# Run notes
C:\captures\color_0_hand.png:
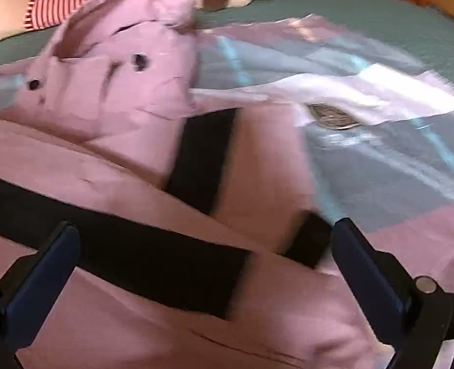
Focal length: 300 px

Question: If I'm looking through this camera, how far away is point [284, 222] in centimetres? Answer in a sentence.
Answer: It's 21.0 cm away.

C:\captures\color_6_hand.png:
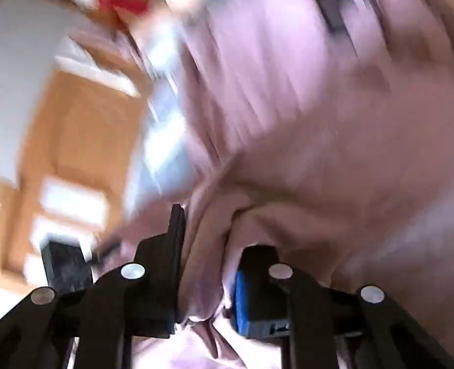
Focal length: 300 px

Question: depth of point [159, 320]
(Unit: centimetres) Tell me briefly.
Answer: About 7.5 cm from the camera.

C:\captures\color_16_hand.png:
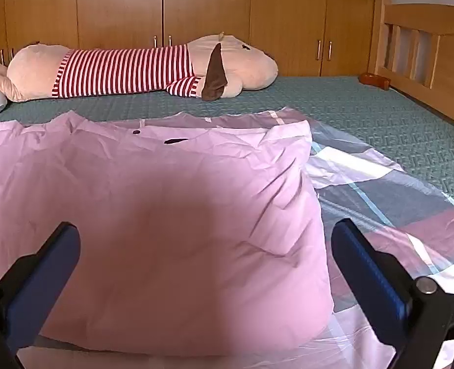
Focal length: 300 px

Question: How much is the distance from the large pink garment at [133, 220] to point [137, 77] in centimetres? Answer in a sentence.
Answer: My estimate is 85.3 cm.

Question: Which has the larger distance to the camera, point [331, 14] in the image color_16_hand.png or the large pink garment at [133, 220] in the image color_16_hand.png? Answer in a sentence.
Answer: The farther one is point [331, 14] in the image color_16_hand.png.

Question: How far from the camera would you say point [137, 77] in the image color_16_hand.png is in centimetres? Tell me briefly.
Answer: Roughly 96.4 cm.

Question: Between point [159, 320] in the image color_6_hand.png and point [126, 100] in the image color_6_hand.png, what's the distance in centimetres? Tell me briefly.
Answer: approx 122.7 cm

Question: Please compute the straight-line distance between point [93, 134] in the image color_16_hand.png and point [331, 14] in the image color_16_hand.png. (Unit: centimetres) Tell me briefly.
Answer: About 135.5 cm apart.

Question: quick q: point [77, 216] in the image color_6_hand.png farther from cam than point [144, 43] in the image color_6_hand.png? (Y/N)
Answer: N

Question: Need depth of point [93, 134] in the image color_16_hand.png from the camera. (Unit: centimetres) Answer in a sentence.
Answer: It's about 31.5 cm away.

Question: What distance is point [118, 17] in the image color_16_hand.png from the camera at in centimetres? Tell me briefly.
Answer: Depth: 106.8 cm.

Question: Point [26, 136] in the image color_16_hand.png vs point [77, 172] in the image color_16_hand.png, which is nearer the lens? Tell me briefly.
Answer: Looks like point [77, 172] in the image color_16_hand.png.

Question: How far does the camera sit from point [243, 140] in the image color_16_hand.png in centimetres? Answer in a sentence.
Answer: That's 26.7 cm.

